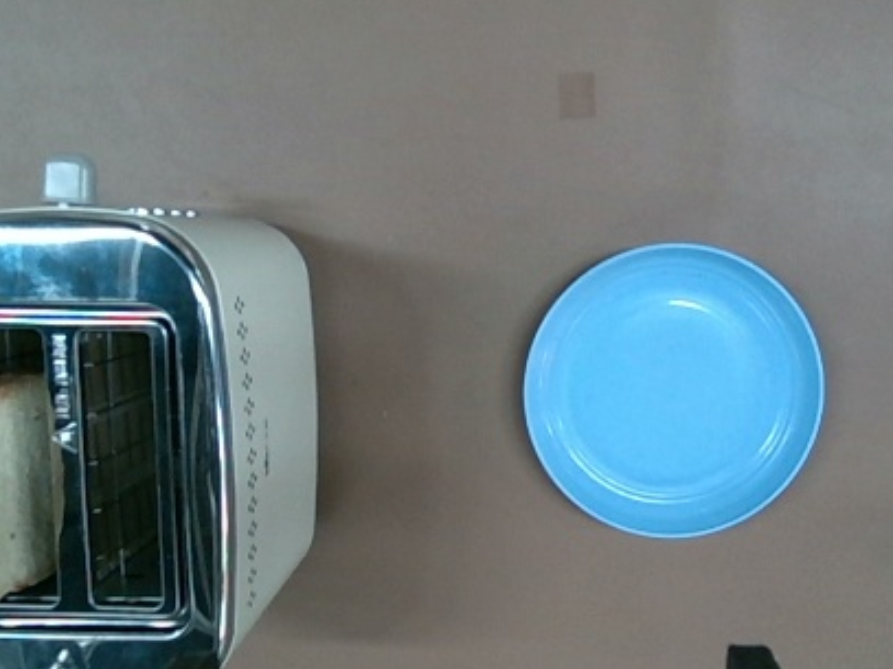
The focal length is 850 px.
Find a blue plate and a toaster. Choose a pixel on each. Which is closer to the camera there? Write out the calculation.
Blue plate: at (676, 391), depth ≈ 58.2 cm
Toaster: at (242, 428), depth ≈ 42.8 cm
Compare the depths: 42.8 < 58.2
Closer: toaster
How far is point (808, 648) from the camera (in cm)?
61.2
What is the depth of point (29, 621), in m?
0.419
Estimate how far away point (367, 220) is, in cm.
57.2
